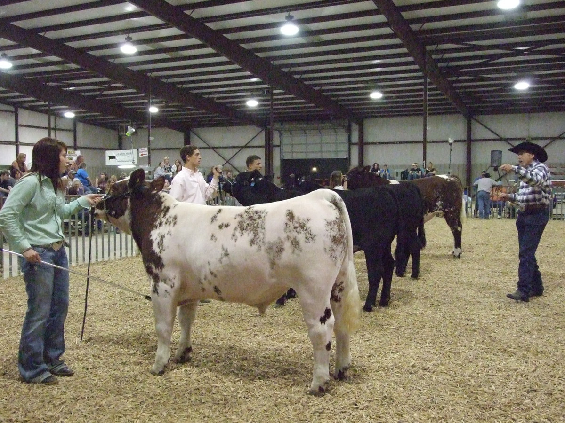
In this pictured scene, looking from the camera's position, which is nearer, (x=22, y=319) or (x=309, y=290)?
(x=309, y=290)

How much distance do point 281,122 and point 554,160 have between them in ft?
45.1

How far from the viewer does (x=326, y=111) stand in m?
22.9

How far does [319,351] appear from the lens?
10.5ft

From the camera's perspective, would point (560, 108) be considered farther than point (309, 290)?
Yes

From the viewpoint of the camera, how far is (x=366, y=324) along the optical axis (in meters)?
4.93

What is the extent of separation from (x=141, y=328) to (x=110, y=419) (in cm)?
185

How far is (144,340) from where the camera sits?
4387 mm

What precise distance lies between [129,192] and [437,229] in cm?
1143

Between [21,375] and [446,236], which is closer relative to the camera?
[21,375]

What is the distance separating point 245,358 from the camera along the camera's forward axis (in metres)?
3.95

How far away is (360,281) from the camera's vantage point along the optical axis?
7.07m

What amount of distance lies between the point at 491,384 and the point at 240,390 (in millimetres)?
1787

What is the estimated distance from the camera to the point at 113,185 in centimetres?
394

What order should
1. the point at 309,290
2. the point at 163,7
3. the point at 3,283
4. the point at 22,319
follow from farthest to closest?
the point at 163,7 > the point at 3,283 > the point at 22,319 > the point at 309,290

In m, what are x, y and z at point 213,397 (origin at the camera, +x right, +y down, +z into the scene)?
(-0.47, 1.26, 3.25)

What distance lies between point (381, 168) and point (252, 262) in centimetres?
2225

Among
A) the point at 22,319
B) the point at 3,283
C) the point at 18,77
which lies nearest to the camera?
the point at 22,319

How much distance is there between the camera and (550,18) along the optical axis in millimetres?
12273

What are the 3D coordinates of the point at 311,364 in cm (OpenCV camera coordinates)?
(23, 121, 379)

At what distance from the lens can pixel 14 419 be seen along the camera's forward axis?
2.94 metres

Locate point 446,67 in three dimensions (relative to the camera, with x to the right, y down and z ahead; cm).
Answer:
(573, -503, 1681)

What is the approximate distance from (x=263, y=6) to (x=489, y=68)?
917cm
